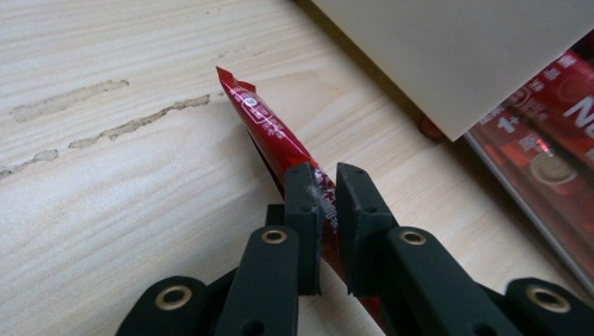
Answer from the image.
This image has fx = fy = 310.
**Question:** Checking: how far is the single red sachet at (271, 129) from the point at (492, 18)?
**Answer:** 85 millimeters

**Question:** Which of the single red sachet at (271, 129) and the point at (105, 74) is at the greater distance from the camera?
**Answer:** the point at (105, 74)

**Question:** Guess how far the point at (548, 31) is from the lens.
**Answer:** 93 millimeters

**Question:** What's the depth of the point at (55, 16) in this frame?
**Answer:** 148 millimeters

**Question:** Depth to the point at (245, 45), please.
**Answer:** 165 millimeters

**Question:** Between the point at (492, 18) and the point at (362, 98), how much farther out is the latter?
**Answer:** 62 millimeters

